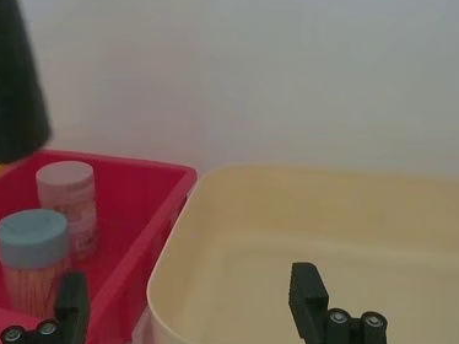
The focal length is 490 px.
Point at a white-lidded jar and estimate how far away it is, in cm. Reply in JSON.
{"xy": [65, 182], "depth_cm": 40.4}
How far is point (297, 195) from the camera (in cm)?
45.2
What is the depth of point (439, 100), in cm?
43.7
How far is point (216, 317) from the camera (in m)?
0.382
